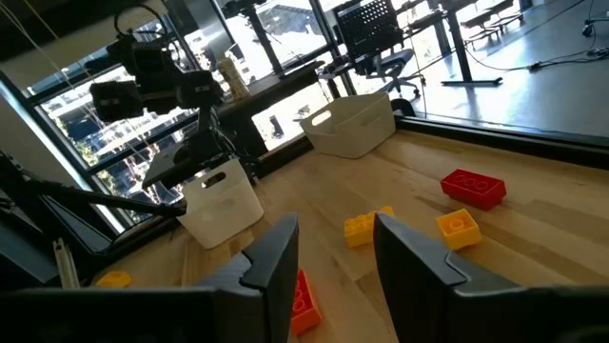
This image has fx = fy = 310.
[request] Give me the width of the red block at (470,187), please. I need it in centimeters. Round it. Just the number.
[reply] 4
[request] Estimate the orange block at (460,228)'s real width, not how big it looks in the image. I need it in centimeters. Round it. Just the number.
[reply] 3
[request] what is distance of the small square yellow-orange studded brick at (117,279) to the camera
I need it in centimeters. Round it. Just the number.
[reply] 58
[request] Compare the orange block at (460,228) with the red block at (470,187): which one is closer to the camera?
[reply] orange block
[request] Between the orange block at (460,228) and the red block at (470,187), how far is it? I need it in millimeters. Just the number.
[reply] 69
